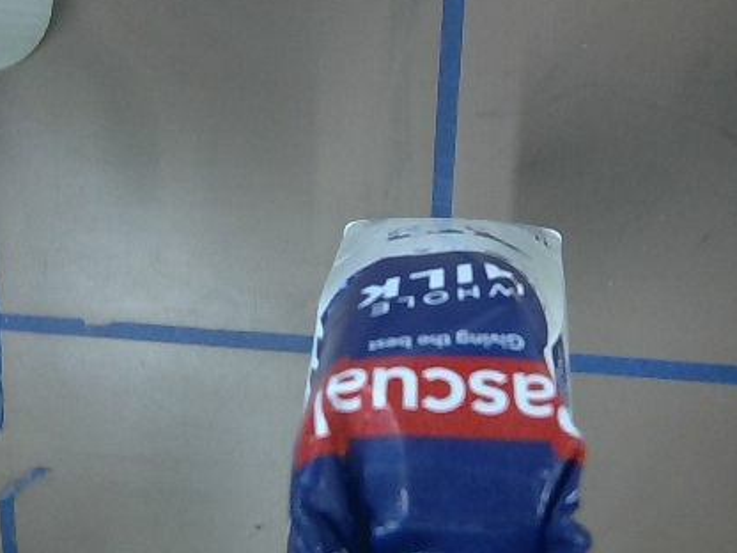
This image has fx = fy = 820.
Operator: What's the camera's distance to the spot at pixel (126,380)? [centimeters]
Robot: 45 centimeters
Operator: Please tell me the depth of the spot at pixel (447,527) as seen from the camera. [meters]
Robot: 0.13 meters
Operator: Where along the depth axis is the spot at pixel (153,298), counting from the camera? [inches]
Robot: 17 inches
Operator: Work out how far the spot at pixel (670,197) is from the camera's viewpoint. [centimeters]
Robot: 39 centimeters
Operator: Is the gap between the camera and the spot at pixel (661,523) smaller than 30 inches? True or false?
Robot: True
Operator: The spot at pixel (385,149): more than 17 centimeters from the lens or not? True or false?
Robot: True
